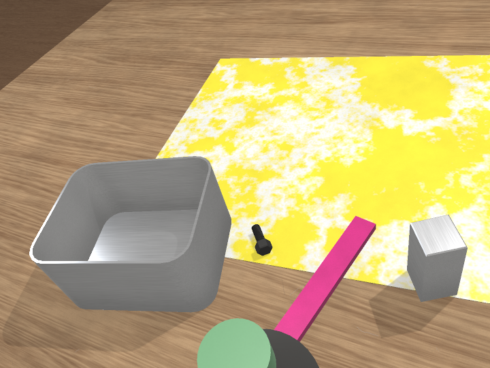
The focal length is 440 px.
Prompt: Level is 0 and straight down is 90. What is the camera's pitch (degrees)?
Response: 44 deg

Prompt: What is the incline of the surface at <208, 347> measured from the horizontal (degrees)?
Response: 0 deg

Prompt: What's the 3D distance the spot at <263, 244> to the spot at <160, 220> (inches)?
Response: 4.6 in

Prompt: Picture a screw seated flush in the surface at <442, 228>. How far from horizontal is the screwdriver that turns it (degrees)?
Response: 90 deg

